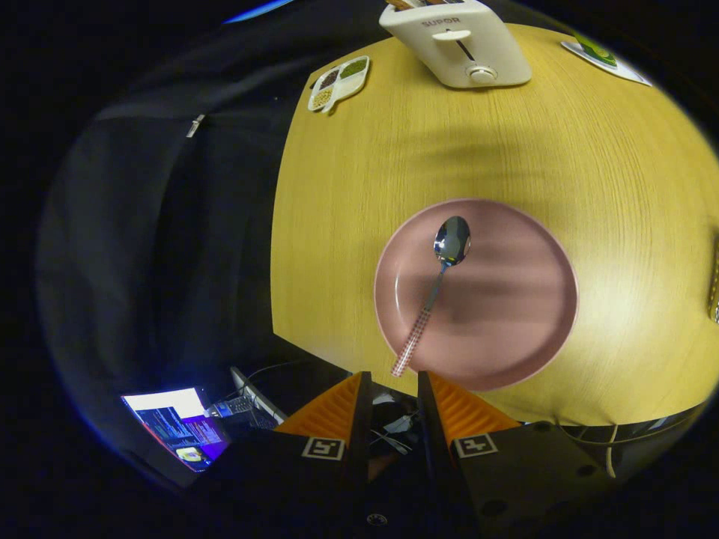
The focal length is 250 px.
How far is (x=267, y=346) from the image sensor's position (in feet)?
3.136

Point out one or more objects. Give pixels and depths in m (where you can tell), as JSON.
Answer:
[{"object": "pale toaster", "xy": [459, 46]}, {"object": "yellow wood-grain table", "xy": [508, 150], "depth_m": 0.196}, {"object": "round pink plate", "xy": [508, 314], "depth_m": 0.203}, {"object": "spoon", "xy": [434, 287], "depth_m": 0.254}]

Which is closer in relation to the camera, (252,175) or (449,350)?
(449,350)

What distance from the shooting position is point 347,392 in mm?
112

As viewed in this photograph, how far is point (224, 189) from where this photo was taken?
2.467 feet

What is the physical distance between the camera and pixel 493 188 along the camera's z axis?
0.702 feet

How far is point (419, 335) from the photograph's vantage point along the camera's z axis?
262mm

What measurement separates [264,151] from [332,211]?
26.21 inches

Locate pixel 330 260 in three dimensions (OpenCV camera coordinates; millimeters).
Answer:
(-46, -17, 390)

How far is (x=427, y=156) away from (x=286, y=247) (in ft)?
1.098

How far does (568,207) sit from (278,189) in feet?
1.737

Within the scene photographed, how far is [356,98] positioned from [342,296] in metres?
0.415

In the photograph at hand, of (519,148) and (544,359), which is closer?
(544,359)

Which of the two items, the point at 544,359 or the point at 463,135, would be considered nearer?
the point at 544,359

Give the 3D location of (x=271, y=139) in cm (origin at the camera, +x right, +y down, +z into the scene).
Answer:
(-35.9, -57.1, 78.1)

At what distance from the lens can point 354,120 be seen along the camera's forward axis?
1.157ft

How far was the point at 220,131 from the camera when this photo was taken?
2.151ft

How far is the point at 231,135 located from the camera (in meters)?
0.690
